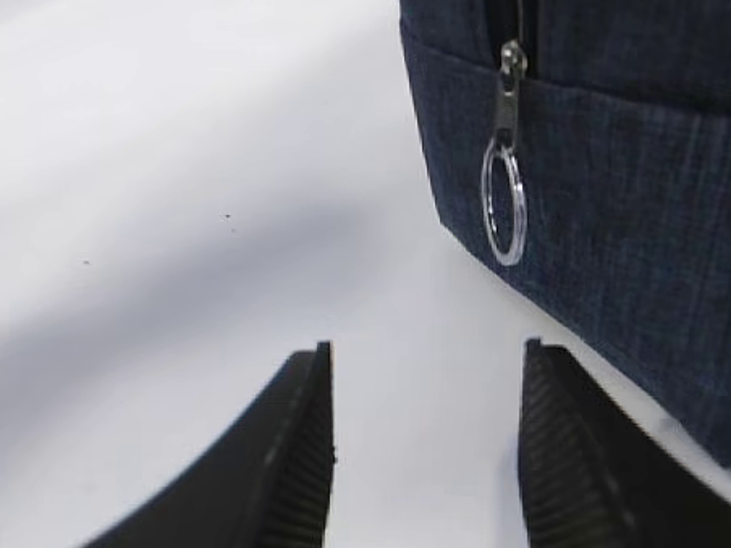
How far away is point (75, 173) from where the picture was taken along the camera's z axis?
367 millimetres

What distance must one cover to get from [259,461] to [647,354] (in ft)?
0.426

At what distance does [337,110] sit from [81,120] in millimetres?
136

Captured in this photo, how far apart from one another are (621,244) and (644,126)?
3.3 centimetres

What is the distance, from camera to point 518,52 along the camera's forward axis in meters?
0.171

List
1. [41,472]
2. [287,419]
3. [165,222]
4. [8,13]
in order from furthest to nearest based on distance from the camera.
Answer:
[8,13], [165,222], [41,472], [287,419]

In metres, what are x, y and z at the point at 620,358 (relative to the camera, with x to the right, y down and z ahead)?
(0.066, 0.022, 0.204)

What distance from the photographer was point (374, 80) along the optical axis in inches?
14.75

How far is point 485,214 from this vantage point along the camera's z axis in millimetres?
208

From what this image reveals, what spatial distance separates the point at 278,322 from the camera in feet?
0.860

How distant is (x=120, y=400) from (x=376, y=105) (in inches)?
6.79

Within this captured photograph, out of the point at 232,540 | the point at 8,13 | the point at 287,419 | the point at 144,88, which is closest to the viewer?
the point at 232,540

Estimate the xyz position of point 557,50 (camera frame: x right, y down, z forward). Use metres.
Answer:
(0.040, -0.047, 0.163)

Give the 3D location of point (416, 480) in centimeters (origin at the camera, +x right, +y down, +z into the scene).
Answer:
(1.3, 5.3, 20.5)

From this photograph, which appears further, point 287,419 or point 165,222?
point 165,222

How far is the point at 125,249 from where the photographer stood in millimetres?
312

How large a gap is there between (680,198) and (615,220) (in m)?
0.021

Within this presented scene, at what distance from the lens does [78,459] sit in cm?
23.8

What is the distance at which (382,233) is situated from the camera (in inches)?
11.20

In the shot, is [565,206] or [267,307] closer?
[565,206]

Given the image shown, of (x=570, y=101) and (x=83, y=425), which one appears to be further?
(x=83, y=425)

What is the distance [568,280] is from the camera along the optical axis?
20.7 cm

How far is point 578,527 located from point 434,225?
0.654ft
